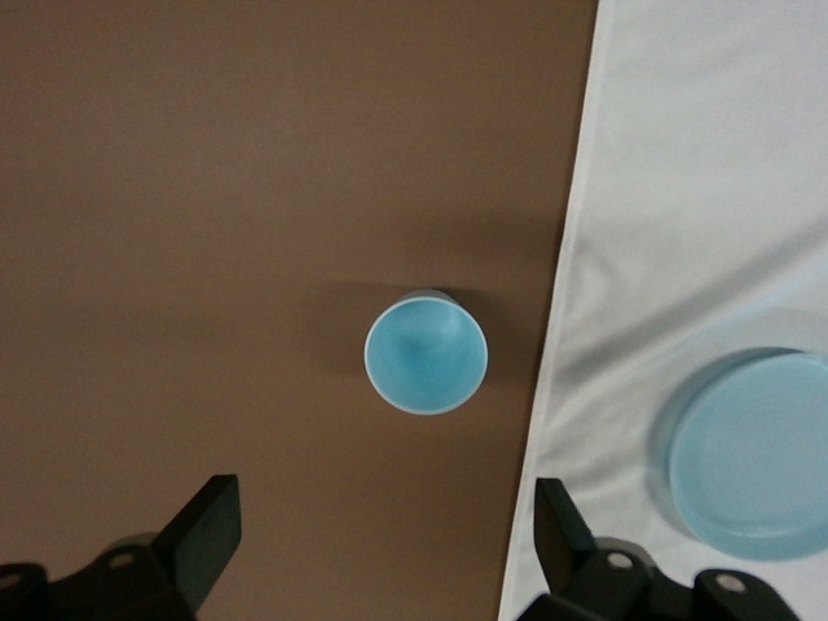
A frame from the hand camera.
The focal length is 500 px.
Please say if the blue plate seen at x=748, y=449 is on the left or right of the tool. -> right
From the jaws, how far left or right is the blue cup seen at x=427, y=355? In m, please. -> right: 0.02 meters
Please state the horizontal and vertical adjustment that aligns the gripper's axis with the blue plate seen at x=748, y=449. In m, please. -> right: 0.28 meters, then down: 0.07 meters
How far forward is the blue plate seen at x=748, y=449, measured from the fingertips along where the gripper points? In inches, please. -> 10 inches
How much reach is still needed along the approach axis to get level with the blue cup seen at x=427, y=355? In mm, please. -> 235 millimeters
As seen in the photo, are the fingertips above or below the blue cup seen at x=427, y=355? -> below
